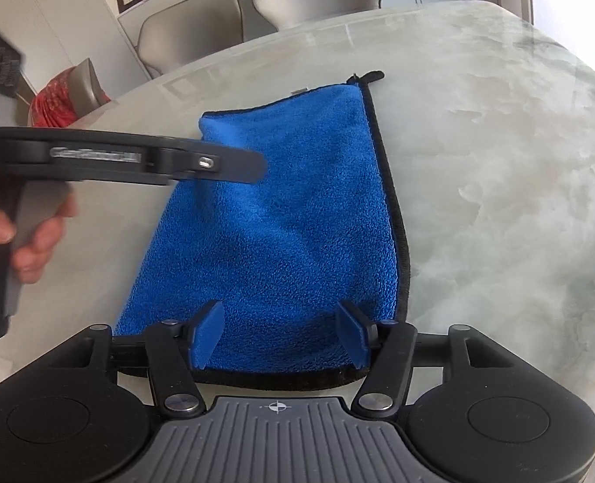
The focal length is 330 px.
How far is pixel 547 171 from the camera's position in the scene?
19.2 cm

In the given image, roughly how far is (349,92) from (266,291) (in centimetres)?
21.9

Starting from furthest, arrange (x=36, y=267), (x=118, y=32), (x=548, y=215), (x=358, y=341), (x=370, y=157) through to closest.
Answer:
(x=118, y=32) → (x=370, y=157) → (x=548, y=215) → (x=36, y=267) → (x=358, y=341)

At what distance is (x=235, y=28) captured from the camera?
0.988 m

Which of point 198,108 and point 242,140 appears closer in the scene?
point 242,140

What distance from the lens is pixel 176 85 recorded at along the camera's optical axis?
55.4cm

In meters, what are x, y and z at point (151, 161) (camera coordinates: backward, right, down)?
(-0.129, -0.063, -0.035)

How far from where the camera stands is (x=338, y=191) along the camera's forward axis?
0.225 m

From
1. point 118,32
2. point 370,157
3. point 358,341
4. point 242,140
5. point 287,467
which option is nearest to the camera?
point 287,467

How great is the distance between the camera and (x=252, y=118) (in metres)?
0.330

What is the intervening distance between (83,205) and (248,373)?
1.175 feet

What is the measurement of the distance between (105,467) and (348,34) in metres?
0.578

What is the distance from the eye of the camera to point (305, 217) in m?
0.220

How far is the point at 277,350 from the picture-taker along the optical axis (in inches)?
6.58

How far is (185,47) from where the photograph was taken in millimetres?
1074

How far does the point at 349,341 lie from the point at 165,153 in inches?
4.25

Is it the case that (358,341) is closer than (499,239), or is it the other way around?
(358,341)

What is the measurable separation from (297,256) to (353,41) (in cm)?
40.2

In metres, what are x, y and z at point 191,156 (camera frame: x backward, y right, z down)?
(-0.144, -0.049, -0.040)

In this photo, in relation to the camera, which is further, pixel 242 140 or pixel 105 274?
pixel 242 140

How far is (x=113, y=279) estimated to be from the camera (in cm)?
26.0

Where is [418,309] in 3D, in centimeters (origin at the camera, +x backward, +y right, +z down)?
(-16.9, 6.7, 3.8)

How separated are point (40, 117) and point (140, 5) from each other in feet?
2.218
